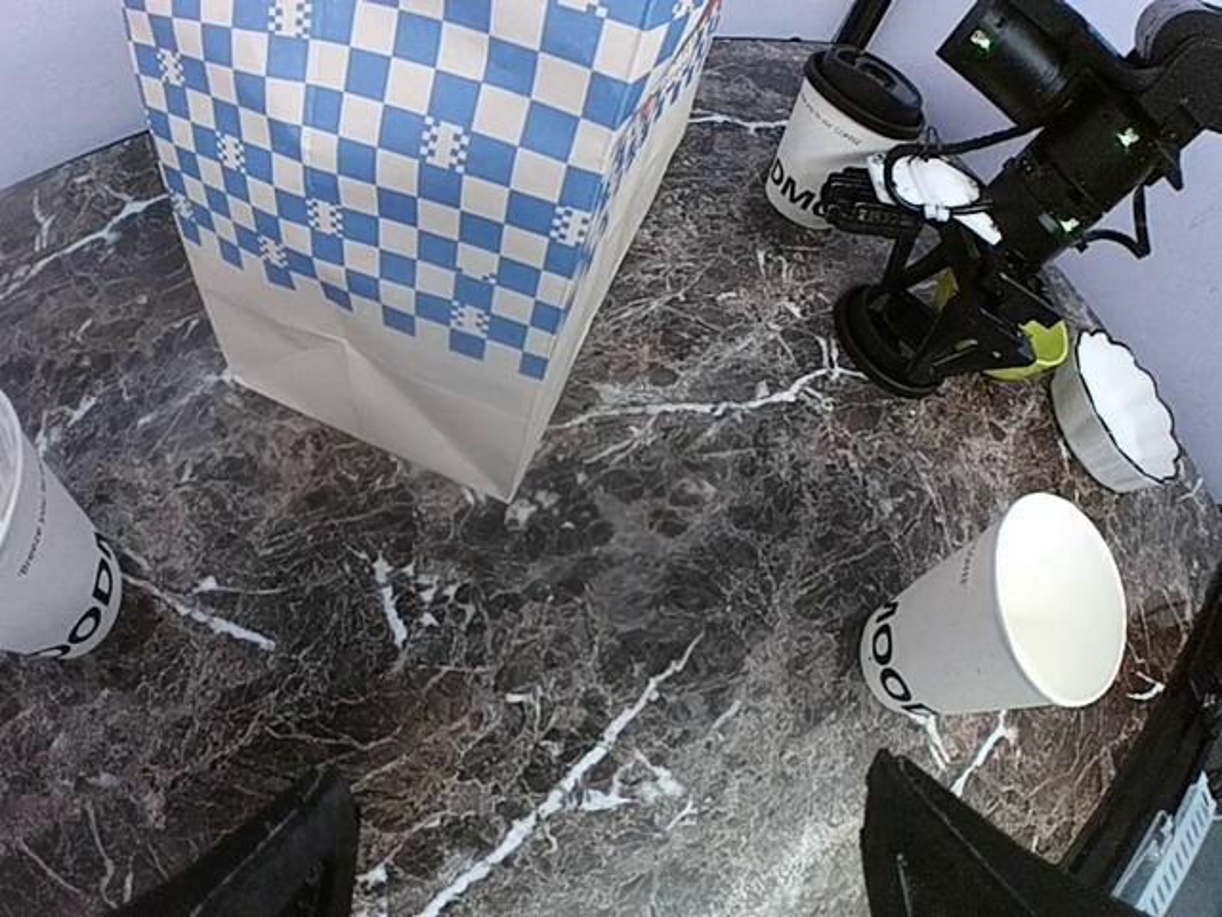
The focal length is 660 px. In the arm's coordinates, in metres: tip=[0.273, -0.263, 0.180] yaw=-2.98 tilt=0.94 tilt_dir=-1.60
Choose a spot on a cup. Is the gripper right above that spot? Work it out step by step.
Cup: pixel (1016, 621)
Going straight down, the gripper lands at: (505, 796)
Error right in the picture ≈ 0.166 m
Error up in the picture ≈ 0.045 m
Picture right, in the arm's axes = (cos(yaw), sin(yaw)) = (cos(-2.98), sin(-2.98)) = (-0.987, -0.161)
Picture up, in the arm's axes = (-sin(yaw), cos(yaw)) = (0.161, -0.987)
Move = error right * picture right + error up * picture up = 0.166 * (-0.987, -0.161) + 0.045 * (0.161, -0.987) = (-0.157, -0.071) m
Target = tip + move = (0.273, -0.263) + (-0.157, -0.071) = (0.116, -0.334) m
Length of the move = sqrt((-0.157)^2 + (-0.071)^2) = 0.172 m
Lined up (within 0.02 m)? 0.172 >= 0.02, so no
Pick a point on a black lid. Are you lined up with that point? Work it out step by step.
Black lid: pixel (850, 77)
Going straight down, the gripper lands at: (505, 796)
Error right in the picture ≈ 0.169 m
Error up in the picture ≈ 0.368 m
Picture right, in the arm's axes = (cos(yaw), sin(yaw)) = (cos(-2.98), sin(-2.98)) = (-0.987, -0.161)
Picture up, in the arm's axes = (-sin(yaw), cos(yaw)) = (0.161, -0.987)
Move = error right * picture right + error up * picture up = 0.169 * (-0.987, -0.161) + 0.368 * (0.161, -0.987) = (-0.108, -0.390) m
Target = tip + move = (0.273, -0.263) + (-0.108, -0.390) = (0.165, -0.653) m
Length of the move = sqrt((-0.108)^2 + (-0.390)^2) = 0.405 m
Lined up (within 0.02 m)? 0.405 >= 0.02, so no
